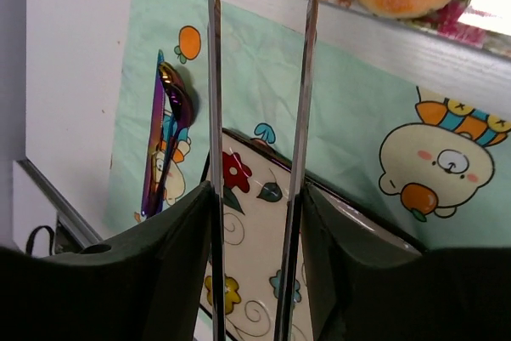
Was the camera aimed too far right to have the plate located at (493, 15) centred?
Options: yes | no
no

Pushing the plate located at (493, 15) rightward: does that bring it nearer the image centre?
Options: no | yes
no

